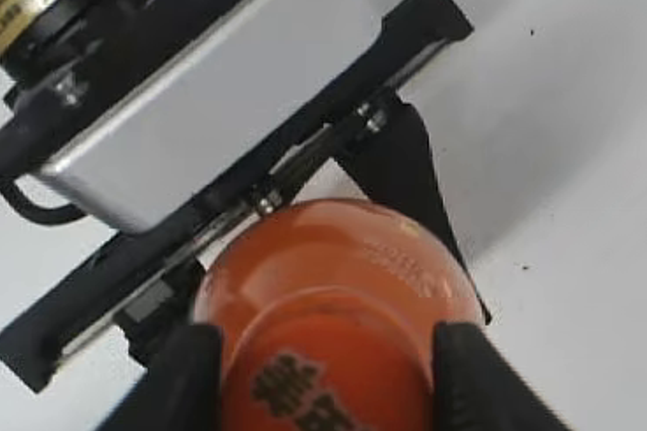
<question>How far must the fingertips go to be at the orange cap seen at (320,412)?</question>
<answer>I'd put it at 0.5 inches.</answer>
